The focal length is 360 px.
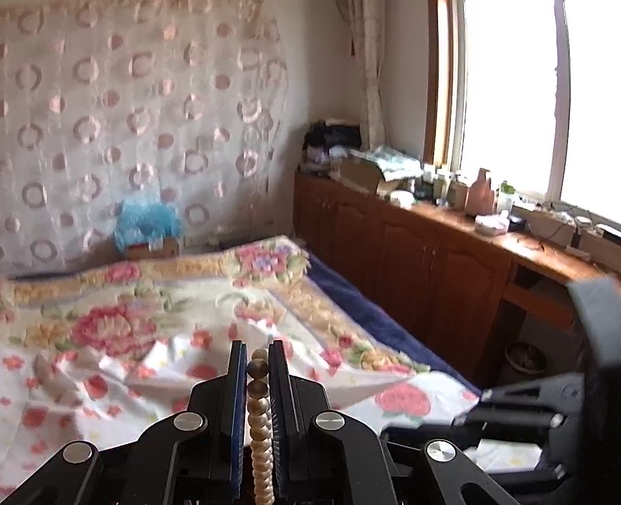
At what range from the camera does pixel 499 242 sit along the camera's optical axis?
1.279 m

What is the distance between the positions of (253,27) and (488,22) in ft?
4.494

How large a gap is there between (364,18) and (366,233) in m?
1.305

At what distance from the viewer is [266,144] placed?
2.104 meters

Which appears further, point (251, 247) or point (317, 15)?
point (317, 15)

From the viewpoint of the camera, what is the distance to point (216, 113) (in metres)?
1.882

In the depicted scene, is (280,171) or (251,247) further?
(280,171)

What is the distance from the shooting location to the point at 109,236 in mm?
1788

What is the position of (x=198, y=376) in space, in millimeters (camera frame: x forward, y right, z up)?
(801, -266, -302)

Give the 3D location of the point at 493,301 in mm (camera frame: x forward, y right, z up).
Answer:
(1279, 732, -184)

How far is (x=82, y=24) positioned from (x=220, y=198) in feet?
4.304

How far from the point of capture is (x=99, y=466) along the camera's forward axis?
57 millimetres

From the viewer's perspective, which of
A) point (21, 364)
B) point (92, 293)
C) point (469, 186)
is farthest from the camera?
point (469, 186)

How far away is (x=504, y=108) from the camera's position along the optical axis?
1618 mm

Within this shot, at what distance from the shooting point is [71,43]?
1.293 m

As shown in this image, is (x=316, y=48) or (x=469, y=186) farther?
(x=316, y=48)

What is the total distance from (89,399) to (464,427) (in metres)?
0.769

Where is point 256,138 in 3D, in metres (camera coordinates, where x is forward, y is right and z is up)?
(2.053, -0.310, 0.684)

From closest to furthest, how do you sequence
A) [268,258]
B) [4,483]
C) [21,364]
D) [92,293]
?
[4,483], [21,364], [92,293], [268,258]

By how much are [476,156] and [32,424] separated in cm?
220.8

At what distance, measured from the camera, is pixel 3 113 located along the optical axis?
1.201m

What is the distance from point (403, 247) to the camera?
5.430 ft

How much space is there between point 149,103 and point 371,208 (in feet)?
4.259
